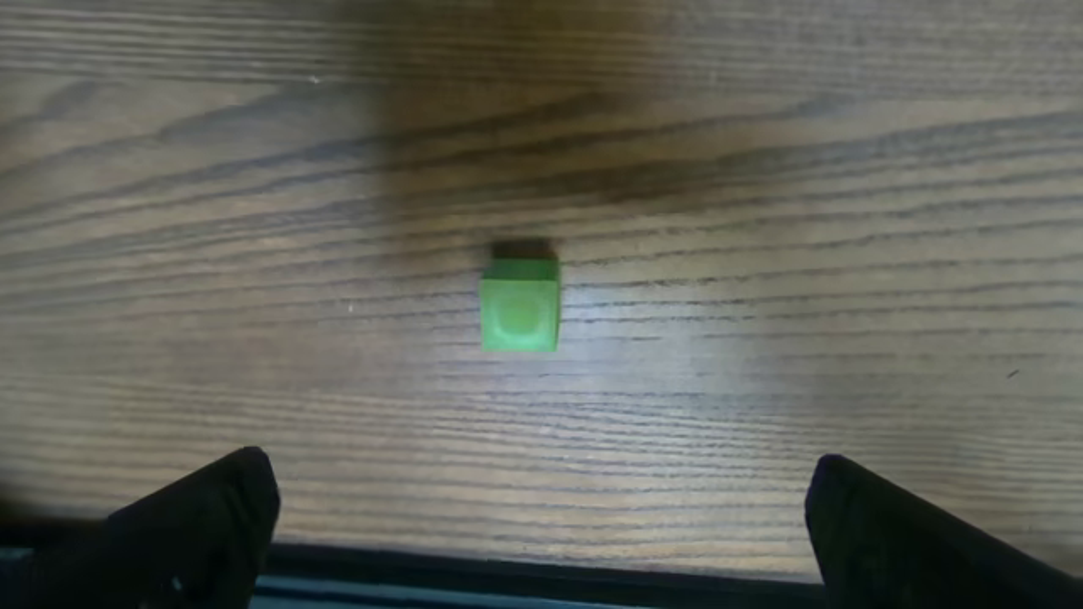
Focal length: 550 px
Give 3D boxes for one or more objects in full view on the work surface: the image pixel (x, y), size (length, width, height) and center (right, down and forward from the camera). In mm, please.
- green cube: [520, 298]; [27, 24, 27]; [-6, -2, 196] mm

